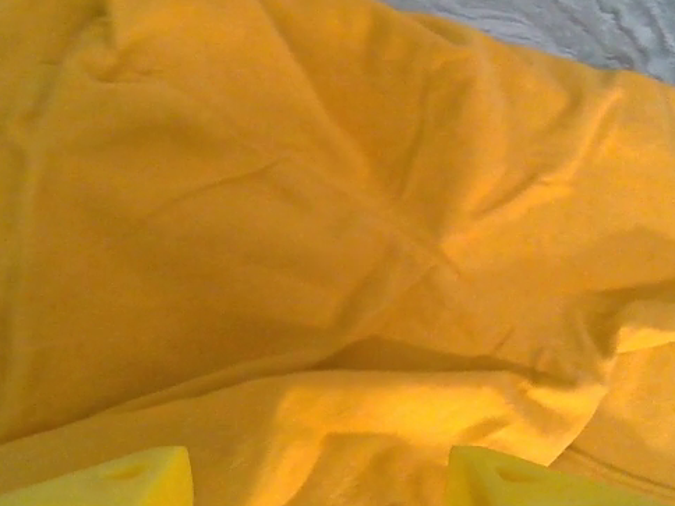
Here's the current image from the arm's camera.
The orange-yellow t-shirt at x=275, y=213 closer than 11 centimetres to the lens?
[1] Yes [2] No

[2]

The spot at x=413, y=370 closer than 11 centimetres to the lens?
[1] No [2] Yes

[1]

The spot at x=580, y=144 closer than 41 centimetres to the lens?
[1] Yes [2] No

[1]

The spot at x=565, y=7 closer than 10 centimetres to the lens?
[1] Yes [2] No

[2]

